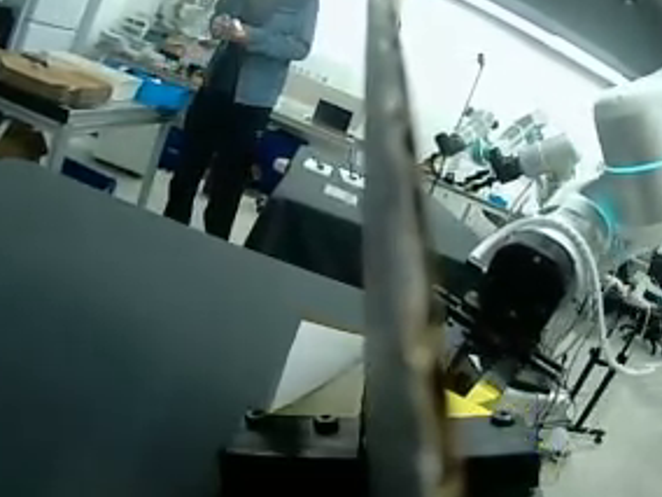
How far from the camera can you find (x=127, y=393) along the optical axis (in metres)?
0.342

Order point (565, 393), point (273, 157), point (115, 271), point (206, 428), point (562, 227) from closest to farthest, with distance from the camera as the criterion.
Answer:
point (206, 428)
point (562, 227)
point (115, 271)
point (565, 393)
point (273, 157)

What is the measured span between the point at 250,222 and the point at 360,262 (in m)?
2.409

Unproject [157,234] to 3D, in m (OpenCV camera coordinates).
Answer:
(-0.239, -0.015, 0.646)

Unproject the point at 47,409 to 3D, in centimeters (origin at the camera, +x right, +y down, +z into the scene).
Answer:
(-19.5, 11.4, 28.4)

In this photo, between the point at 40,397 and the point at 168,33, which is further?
the point at 168,33

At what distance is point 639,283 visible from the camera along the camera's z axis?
75.68 inches

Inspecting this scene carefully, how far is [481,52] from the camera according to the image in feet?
13.397

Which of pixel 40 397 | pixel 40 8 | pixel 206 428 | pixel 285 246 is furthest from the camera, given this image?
pixel 40 8

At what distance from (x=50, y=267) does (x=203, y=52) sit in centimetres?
438.5

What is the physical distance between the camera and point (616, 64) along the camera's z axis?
407.7 cm

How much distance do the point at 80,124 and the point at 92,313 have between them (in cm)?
101.9

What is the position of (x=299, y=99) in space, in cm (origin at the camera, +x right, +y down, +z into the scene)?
(-31.4, -141.4, 452.7)

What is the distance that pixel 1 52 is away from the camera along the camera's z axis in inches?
49.60

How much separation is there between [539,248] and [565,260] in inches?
1.23

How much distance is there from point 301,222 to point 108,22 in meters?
3.927

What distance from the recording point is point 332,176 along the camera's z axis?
1.651 m

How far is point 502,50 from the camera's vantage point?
4.471 metres

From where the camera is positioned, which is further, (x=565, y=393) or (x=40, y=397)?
(x=565, y=393)

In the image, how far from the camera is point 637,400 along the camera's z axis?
2.745 m

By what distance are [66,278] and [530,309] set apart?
0.435 m

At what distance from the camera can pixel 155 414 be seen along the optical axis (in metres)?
0.334

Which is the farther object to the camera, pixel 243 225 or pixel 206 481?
pixel 243 225
